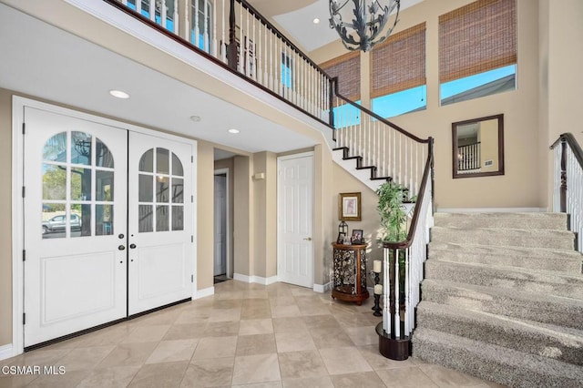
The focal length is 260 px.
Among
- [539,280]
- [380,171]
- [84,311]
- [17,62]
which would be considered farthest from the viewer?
[380,171]

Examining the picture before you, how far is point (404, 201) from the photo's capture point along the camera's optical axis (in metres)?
3.89

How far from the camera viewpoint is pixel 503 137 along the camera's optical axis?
406cm

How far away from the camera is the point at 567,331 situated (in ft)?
6.85

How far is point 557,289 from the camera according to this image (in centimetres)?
242

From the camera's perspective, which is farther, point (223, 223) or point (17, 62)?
point (223, 223)

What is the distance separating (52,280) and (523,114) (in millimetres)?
6456

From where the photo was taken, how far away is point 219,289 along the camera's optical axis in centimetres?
469

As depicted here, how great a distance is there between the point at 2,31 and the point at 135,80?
0.79 meters

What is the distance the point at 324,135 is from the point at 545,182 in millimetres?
3200

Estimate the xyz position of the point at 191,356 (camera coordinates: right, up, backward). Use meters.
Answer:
(-0.97, -1.58, -2.55)

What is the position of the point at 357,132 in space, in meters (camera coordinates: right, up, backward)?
(1.20, 1.12, -4.76)

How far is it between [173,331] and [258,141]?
294cm

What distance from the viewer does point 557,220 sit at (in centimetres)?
306

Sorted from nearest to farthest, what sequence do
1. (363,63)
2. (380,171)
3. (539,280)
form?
(539,280), (380,171), (363,63)

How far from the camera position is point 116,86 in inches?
95.6

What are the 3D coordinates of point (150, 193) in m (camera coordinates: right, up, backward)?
(-1.98, 0.01, -3.69)

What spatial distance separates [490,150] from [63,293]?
6.05 m

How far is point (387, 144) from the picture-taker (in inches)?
176

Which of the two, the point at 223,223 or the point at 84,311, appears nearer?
the point at 84,311

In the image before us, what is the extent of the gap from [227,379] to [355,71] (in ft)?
19.0

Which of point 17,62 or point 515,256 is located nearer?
point 17,62

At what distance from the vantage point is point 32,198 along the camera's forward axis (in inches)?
105
